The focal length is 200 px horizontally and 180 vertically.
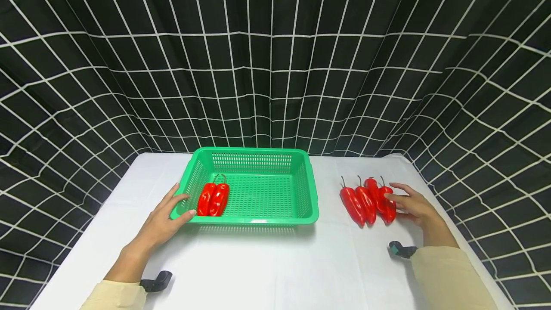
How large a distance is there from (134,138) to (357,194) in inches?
30.68

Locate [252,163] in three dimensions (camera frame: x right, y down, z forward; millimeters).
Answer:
(-59, 30, 663)

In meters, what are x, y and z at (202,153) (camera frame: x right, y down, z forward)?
(-0.207, -0.003, 0.622)

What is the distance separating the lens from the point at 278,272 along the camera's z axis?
0.48 meters

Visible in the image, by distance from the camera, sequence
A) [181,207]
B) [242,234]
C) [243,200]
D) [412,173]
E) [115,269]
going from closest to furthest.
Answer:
[115,269]
[181,207]
[242,234]
[243,200]
[412,173]

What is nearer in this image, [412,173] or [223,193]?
[223,193]

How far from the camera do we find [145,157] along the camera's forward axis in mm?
752

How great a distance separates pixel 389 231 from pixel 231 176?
48.7cm

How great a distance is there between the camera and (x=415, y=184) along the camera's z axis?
2.198 ft

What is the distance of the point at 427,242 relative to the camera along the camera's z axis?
445mm

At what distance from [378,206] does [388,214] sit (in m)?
0.03

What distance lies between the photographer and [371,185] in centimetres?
62.5

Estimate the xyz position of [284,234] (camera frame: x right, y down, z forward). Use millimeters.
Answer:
(35, 233, 544)

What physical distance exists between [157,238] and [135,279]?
78 millimetres

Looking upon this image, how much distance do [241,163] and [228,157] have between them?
4.6 centimetres

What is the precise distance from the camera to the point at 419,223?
19.60 inches

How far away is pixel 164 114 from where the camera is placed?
0.62 meters

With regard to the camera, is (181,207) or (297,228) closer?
(181,207)

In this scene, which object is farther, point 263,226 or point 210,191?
point 210,191

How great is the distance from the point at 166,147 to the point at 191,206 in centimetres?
33.3

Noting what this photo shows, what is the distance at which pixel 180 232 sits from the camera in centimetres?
53.5

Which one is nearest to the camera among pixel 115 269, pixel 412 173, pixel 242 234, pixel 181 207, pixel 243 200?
pixel 115 269

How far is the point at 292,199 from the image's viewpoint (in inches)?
23.99
